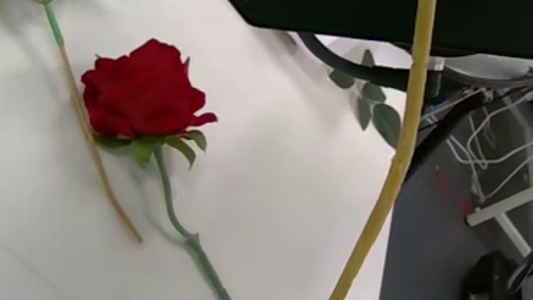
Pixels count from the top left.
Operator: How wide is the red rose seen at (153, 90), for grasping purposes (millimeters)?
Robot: 68 millimeters
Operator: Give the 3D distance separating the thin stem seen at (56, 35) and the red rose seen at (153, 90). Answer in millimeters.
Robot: 82 millimeters
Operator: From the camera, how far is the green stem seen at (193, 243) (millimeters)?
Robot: 400 millimeters
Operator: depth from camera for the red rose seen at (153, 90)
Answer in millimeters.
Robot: 369 millimeters
